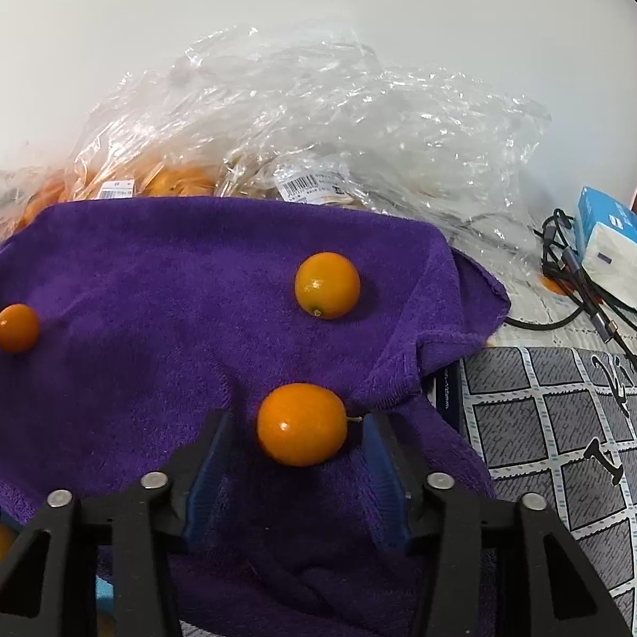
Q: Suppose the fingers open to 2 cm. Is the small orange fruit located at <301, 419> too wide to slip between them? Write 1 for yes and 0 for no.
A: 1
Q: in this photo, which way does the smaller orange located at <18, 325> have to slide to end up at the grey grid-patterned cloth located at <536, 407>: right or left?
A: right
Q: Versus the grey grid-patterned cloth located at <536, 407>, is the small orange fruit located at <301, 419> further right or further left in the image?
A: left
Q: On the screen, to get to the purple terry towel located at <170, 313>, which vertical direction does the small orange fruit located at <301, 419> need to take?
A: up
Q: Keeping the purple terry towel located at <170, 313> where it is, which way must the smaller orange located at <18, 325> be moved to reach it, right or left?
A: right
